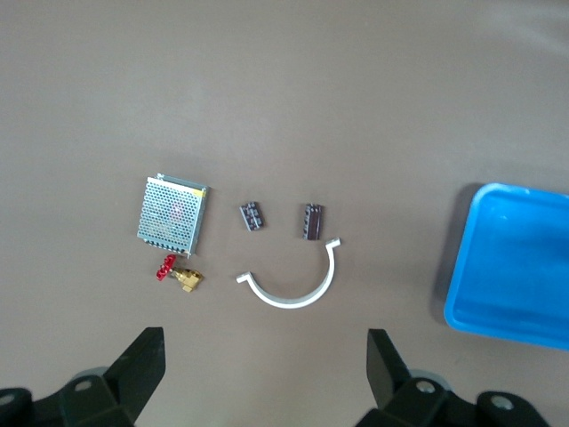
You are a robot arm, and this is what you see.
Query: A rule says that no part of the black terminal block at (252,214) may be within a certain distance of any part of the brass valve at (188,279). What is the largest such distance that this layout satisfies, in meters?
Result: 0.130
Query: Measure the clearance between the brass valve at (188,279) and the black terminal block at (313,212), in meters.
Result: 0.203
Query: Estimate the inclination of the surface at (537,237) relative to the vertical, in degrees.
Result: 89
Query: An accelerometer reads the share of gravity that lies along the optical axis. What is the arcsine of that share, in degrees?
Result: 82
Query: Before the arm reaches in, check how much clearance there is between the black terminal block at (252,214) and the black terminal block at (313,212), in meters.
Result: 0.070
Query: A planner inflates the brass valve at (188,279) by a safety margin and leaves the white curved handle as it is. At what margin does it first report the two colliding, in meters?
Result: 0.069
